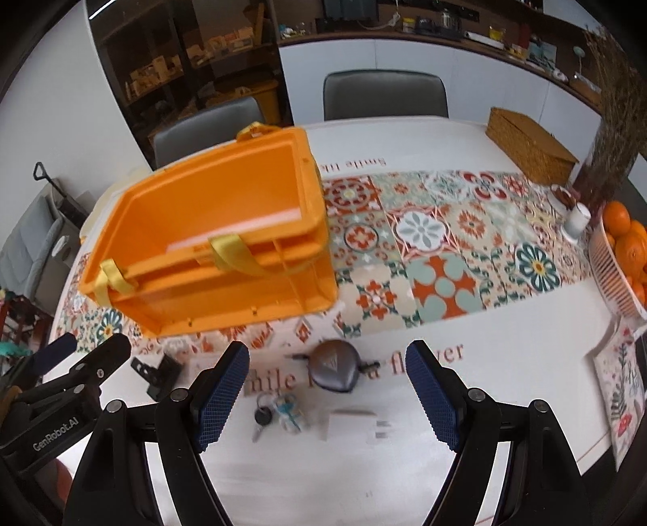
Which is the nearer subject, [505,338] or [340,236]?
[505,338]

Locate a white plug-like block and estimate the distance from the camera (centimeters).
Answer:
[356,427], 20.5 centimeters

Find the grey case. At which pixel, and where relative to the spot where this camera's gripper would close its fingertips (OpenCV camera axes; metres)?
(334, 366), offset (0.006, 0.049, 0.105)

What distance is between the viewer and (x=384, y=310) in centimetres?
29.1

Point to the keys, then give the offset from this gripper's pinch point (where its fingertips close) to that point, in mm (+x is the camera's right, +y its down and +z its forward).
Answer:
(263, 417), offset (-70, 112, 103)

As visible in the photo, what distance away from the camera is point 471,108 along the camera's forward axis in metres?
0.903

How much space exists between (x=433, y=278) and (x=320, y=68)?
99.0cm

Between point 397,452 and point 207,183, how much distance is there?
404 millimetres

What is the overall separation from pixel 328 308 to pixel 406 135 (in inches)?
19.20

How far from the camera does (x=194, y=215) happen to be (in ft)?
1.114

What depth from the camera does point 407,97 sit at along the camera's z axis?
22.07 inches

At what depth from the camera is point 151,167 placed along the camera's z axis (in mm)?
1050

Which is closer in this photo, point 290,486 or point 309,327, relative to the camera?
point 290,486

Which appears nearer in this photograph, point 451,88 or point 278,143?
point 278,143

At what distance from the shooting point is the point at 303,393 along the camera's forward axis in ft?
0.817

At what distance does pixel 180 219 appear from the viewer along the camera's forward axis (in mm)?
338

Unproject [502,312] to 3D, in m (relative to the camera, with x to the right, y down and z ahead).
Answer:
(0.230, 0.044, 0.267)

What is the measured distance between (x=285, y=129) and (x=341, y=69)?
33.39 inches

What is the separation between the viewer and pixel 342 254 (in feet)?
1.118

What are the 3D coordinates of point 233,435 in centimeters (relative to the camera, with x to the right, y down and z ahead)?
(-10.5, 17.6, 22.6)
